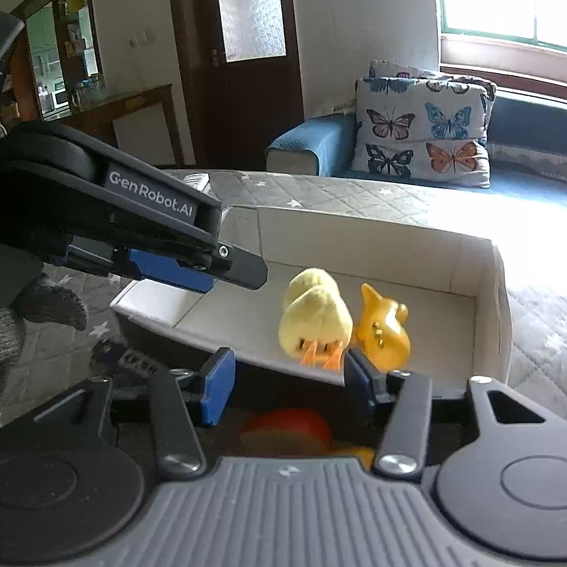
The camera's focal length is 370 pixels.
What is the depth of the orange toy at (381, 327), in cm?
26.8
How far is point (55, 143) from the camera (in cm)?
8.9
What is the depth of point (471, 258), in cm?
31.7
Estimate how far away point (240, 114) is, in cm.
239.2
